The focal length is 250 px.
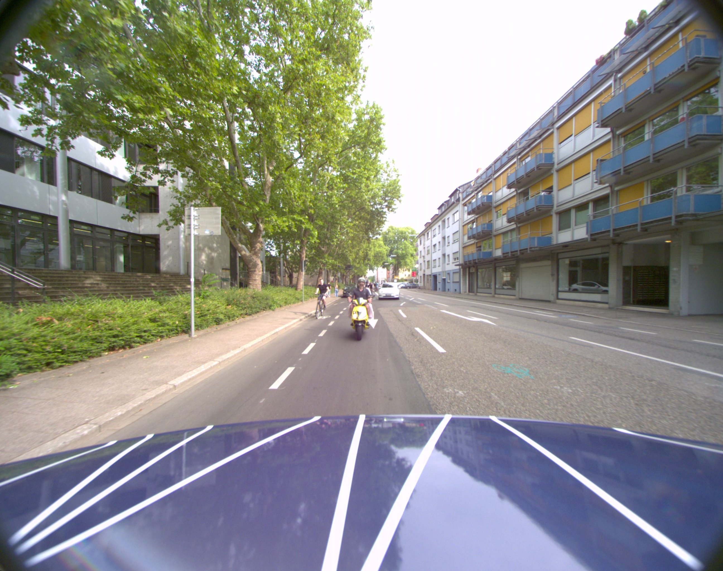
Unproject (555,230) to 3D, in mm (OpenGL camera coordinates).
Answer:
(12731, 3818, -16789)

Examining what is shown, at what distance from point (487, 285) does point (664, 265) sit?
16.1 meters

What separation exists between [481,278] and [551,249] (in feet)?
41.8

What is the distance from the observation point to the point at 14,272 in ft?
32.3

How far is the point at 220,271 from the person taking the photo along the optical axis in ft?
73.6

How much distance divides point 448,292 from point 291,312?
28.2m

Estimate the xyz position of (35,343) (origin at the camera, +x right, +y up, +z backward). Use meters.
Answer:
(-5.16, -0.86, -4.00)

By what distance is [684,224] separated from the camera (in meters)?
9.01

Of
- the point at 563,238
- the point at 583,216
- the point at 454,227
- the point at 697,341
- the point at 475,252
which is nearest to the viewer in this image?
the point at 697,341

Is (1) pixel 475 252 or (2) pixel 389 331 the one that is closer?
(2) pixel 389 331

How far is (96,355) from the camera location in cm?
463

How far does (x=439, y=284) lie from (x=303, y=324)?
36.6 meters

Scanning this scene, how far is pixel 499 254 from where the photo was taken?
79.3 ft

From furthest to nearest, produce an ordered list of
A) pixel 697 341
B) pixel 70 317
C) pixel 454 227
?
1. pixel 454 227
2. pixel 697 341
3. pixel 70 317

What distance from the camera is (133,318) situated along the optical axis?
5.76 meters

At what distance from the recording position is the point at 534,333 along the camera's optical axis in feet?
26.4

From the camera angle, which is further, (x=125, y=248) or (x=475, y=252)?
(x=475, y=252)

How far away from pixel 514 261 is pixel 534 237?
5179mm

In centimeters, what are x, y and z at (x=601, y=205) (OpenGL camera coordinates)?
(1280, 445, -1364)

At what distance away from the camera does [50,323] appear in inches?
186

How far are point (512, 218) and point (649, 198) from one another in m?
8.99

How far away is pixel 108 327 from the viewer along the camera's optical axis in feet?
17.0

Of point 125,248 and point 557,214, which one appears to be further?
point 125,248
